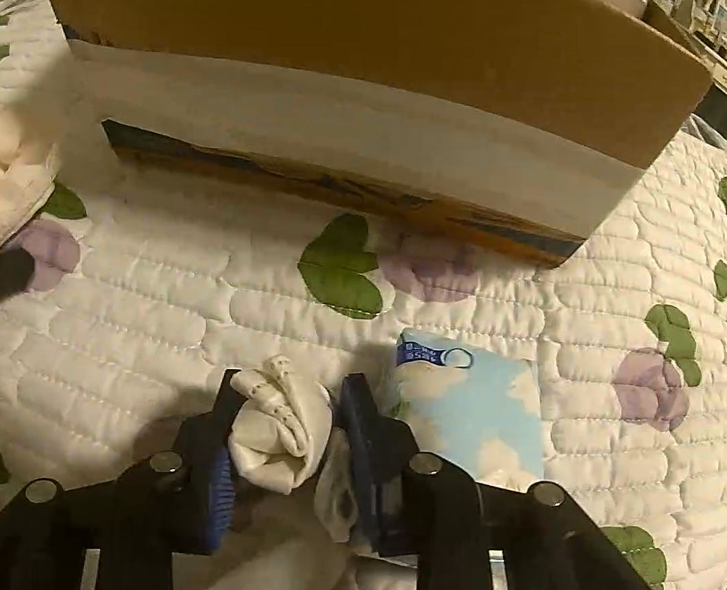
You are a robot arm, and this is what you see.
**Question:** Quick one: pixel (620,262) nearer the lens than pixel (61,377)? Return a boolean.
**Answer:** False

**Question:** I want to know how far pixel (397,376) is from the camera.
**Answer:** Around 12.5 centimetres.

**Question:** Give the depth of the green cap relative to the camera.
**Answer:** There isn't a green cap in this view.

